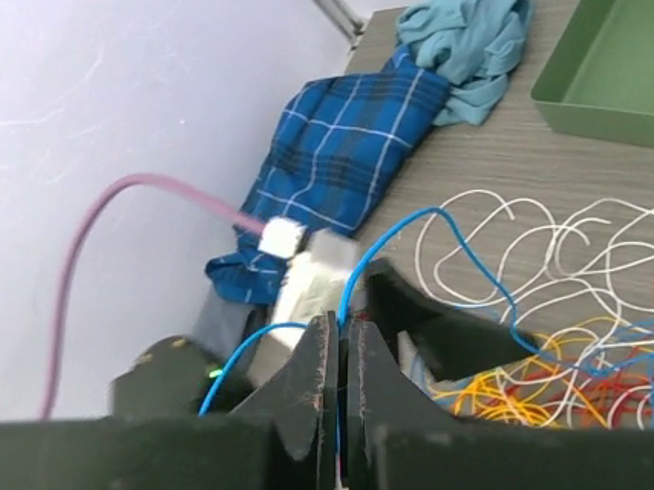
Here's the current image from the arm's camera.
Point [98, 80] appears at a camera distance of 77 cm.
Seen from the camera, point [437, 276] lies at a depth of 66 cm.
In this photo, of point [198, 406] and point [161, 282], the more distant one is point [161, 282].
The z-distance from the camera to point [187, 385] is 31 cm.
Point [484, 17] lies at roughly 70 cm from the camera.
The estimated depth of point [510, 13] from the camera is 71 cm.
